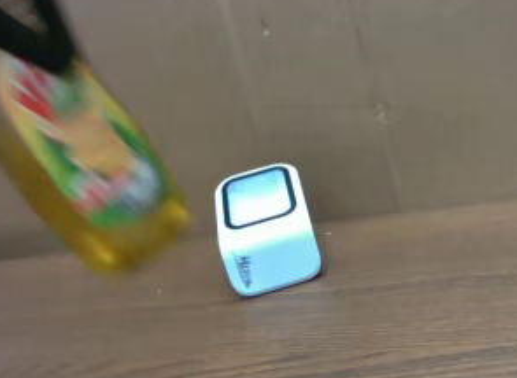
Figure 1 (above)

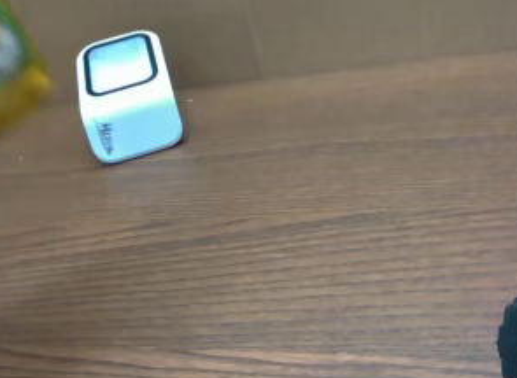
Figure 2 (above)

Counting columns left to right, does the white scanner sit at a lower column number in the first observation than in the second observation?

No.

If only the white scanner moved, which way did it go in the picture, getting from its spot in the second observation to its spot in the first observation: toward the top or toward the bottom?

Toward the bottom.

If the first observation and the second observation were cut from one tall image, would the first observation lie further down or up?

Up.

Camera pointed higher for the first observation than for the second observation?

Yes.

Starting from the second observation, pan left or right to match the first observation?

Left.

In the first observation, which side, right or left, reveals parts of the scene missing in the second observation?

Left.

